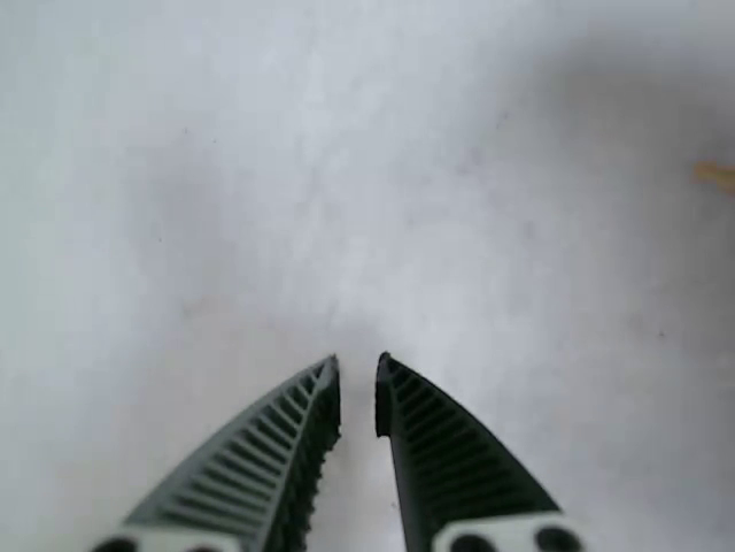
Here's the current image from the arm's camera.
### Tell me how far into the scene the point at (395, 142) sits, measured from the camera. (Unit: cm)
Approximately 16.9 cm.

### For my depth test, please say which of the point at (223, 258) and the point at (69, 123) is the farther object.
The point at (69, 123).

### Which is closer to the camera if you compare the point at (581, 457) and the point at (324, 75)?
The point at (581, 457).

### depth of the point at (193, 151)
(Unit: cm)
Approximately 18.8 cm.

